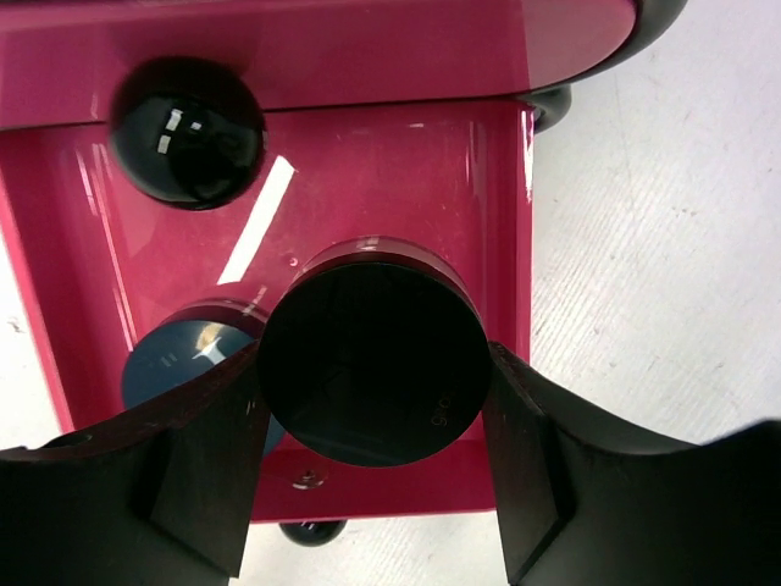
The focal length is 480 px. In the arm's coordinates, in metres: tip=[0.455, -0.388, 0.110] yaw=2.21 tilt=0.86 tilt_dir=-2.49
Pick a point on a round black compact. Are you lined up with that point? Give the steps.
Round black compact: at (372, 368)
Spot straight below the gripper: (375, 352)
Gap right in the picture ≈ 0.001 m
Gap up in the picture ≈ -0.001 m
Picture right, in the arm's axes = (cos(yaw), sin(yaw)) = (cos(2.21), sin(2.21)) = (-0.597, 0.803)
Picture up, in the arm's axes = (-sin(yaw), cos(yaw)) = (-0.803, -0.597)
Move = gap right · picture right + gap up · picture up = 0.001 · (-0.597, 0.803) + (-0.001) · (-0.803, -0.597) = (0.000, 0.001) m
Goal = tip + move = (0.455, -0.388) + (0.000, 0.001) = (0.455, -0.387) m
Length of the move = √(0.000² + 0.001²) = 0.001 m
Lined up (within 0.02 m)? 0.001 < 0.02, so yes
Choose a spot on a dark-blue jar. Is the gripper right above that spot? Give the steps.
Dark-blue jar: at (172, 368)
Spot straight below the gripper: (375, 352)
Gap right in the picture ≈ -0.074 m
Gap up in the picture ≈ -0.009 m
Picture right, in the arm's axes = (cos(yaw), sin(yaw)) = (cos(2.21), sin(2.21)) = (-0.597, 0.803)
Picture up, in the arm's axes = (-sin(yaw), cos(yaw)) = (-0.803, -0.597)
Move = gap right · picture right + gap up · picture up = -0.074 · (-0.597, 0.803) + (-0.009) · (-0.803, -0.597) = (0.051, -0.054) m
Goal = tip + move = (0.455, -0.388) + (0.051, -0.054) = (0.506, -0.442) m
Length of the move = √(0.051² + (-0.054)²) = 0.074 m
Lined up (within 0.02 m)? 0.074 ≥ 0.02, so no
